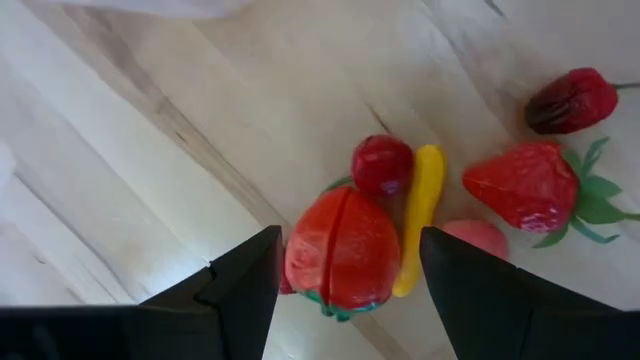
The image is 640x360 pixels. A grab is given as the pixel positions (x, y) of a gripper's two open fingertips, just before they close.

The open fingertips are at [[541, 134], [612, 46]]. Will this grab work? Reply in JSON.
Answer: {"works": false, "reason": "blocked"}

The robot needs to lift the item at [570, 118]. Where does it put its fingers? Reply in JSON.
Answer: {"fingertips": [[547, 54], [601, 130]]}

